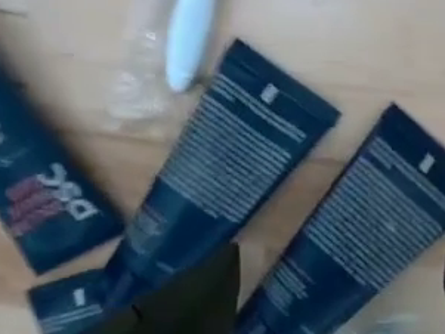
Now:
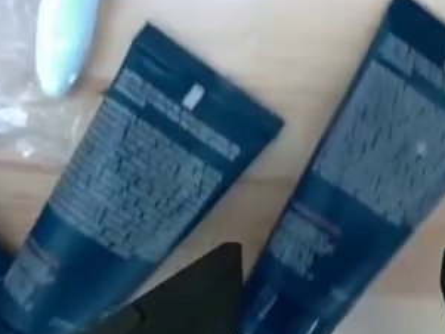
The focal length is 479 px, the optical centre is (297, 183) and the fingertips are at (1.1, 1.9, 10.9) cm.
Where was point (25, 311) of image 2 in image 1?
[140, 256]
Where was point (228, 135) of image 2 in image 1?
[296, 123]
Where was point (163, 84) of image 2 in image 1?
[247, 85]
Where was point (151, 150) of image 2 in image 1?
[237, 134]
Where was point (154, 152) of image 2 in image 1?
[239, 136]
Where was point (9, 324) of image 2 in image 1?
[127, 266]
